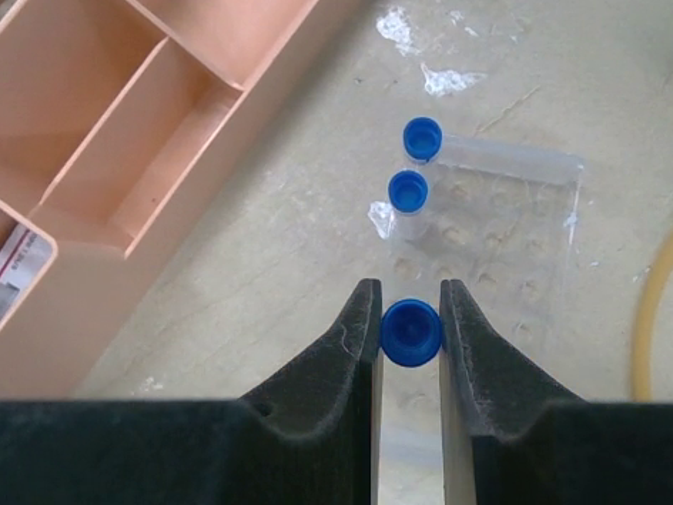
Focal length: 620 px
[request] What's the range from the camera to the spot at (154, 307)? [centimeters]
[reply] 29.5 cm
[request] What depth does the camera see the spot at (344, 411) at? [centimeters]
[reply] 7.5 cm
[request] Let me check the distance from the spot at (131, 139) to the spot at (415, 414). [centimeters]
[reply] 16.6 cm
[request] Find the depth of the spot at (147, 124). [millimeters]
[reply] 262 mm
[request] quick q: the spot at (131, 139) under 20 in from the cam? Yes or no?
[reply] Yes
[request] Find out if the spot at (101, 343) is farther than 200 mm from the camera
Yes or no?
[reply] Yes
